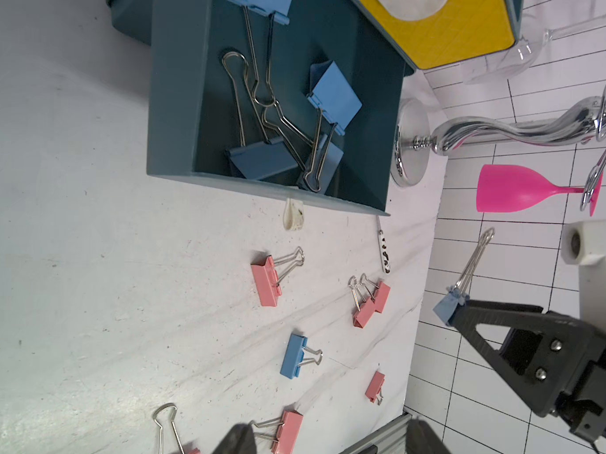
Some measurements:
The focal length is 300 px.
depth of the blue clip @ column 332, row 96 (millimeters) ... 258
the blue clip @ column 332, row 96 vertical misalignment, end effector frame (millimeters; use signs: + is down) ... -95
gripper lateral delta to the blue clip @ column 332, row 96 (millimeters; count right as positive) ... +9
